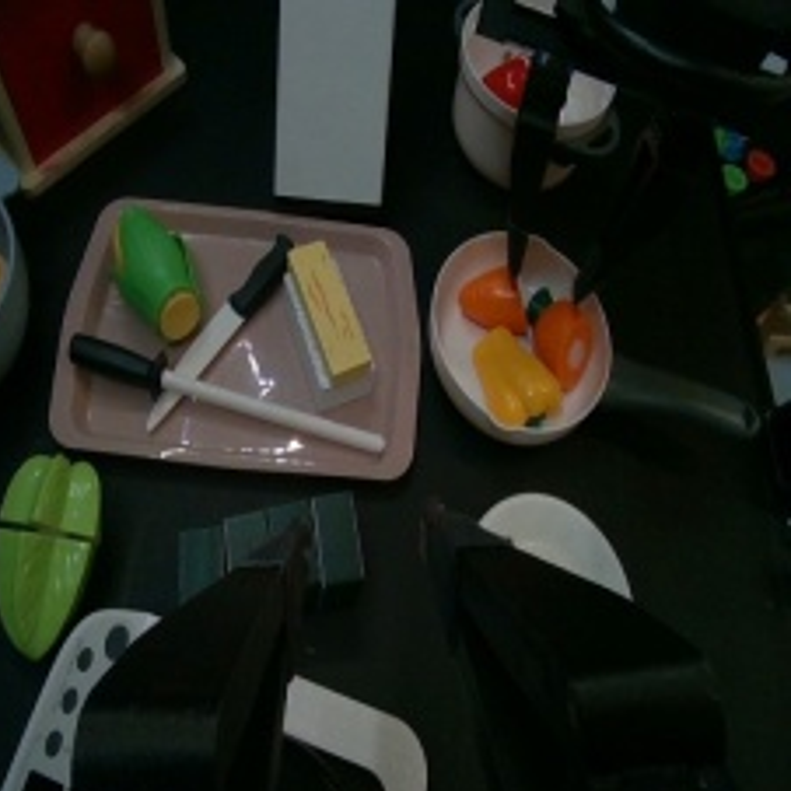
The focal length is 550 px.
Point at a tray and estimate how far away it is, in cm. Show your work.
Position in the image: (89, 411)
Edge pixels: (63, 320), (418, 359)
Size in pixels = √((418 - 63)² + (359 - 320)²) = 357 px
Physical size ≈ 21.5 cm
Depth = focal length · physical size / size in pixels = 550 · 21.5 / 357 = 33.1 cm
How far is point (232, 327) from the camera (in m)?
0.337
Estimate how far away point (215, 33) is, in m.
0.438
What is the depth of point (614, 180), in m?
0.418
